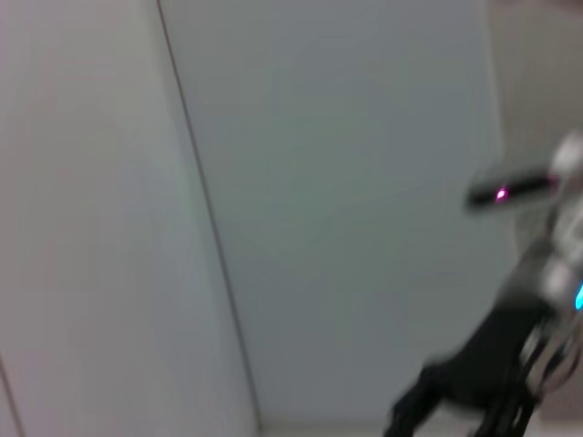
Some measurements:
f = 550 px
3D distance between pixel <250, 182> and pixel <261, 117>	8.9 cm
3D distance between pixel <391, 305> and pixel <423, 322>	4.6 cm
3D distance between pixel <139, 309> and pixel <312, 254>	25.3 cm
